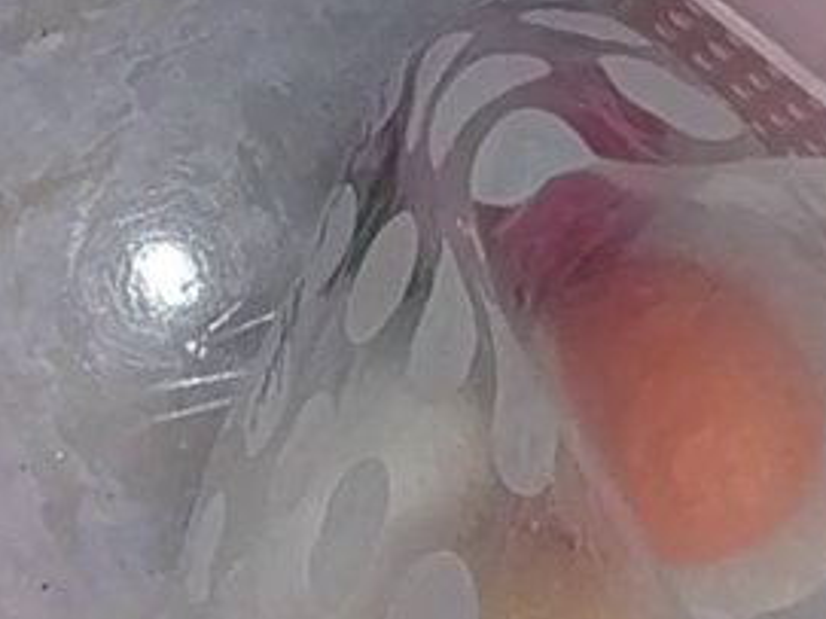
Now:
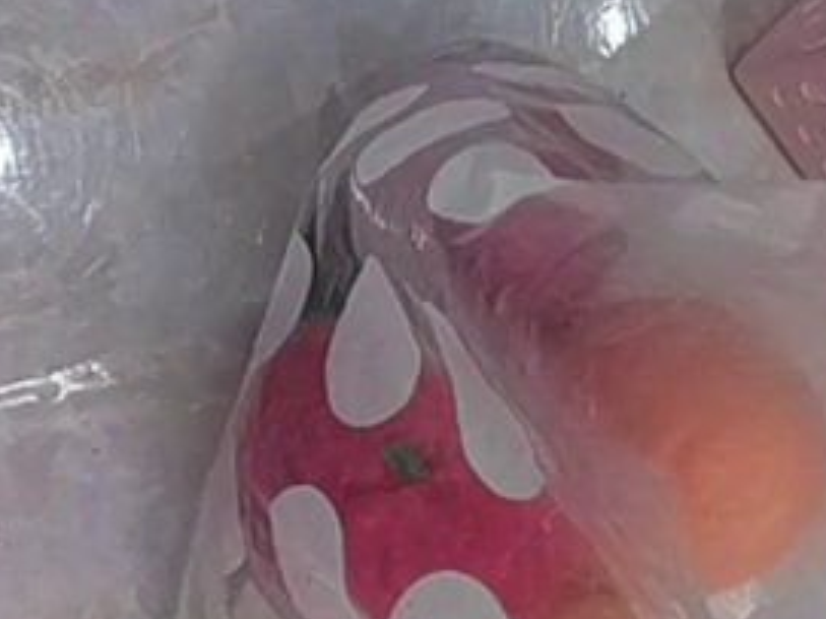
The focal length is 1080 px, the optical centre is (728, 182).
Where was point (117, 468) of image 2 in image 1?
[131, 506]
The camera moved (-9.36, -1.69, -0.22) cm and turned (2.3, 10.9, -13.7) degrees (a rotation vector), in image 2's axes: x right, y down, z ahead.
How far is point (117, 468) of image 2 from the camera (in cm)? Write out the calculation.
In image 1: (131, 506)
Lens distortion: too large to triangulate
Depth ≈ 24.4 cm
